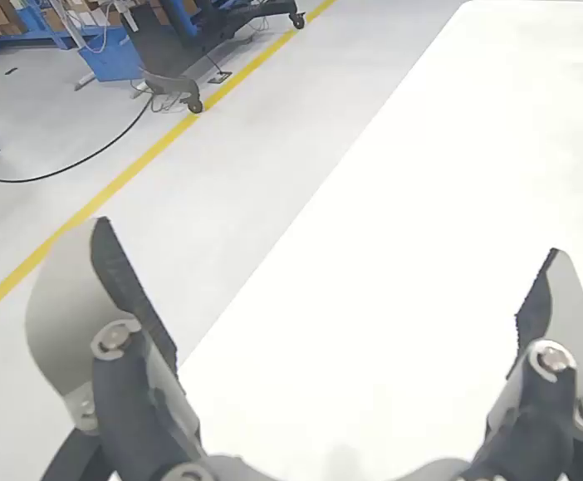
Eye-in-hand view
camera-to-pixel (261,117) minus camera-to-pixel (280,414)? Answer in cm. Reply in plain English. Answer: From the viewpoint, pixel (261,117) is farther than pixel (280,414) by approximately 152.6 cm.
Q: distance between pixel (437,83) and pixel (261,117)? Answer in cm. Reply in plain English. Answer: The 3D distance between pixel (437,83) and pixel (261,117) comes to 137.2 cm.
Looking at this photo, what's the depth of pixel (208,108)? Answer in cm. Reply in plain English. Answer: The depth at pixel (208,108) is 205.9 cm.
Between pixel (59,287) and pixel (348,104), what's closest to the camera? Reply in plain English. Answer: Of pixel (59,287) and pixel (348,104), the shallower in depth is pixel (59,287).
